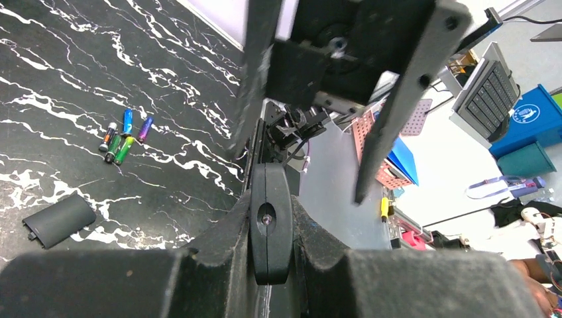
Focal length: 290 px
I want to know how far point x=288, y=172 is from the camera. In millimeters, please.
628 millimeters
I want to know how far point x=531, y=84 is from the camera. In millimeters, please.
2369 millimeters
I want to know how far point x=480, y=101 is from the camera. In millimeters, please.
731 millimeters
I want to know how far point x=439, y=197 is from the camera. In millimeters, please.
2342 millimeters
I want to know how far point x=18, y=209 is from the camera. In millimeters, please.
291 millimeters
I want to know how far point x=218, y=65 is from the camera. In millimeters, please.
624 millimeters
